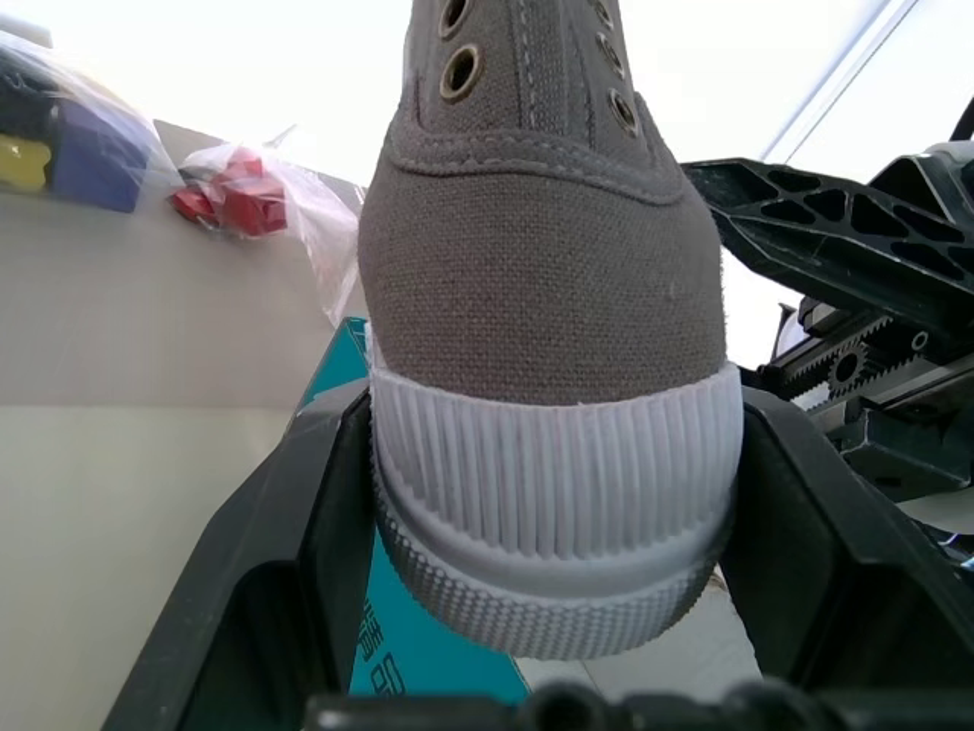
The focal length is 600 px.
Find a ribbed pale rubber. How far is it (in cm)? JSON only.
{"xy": [559, 532], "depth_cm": 6.6}
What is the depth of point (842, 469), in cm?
6.9
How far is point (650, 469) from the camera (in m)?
0.07
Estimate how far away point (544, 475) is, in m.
0.07
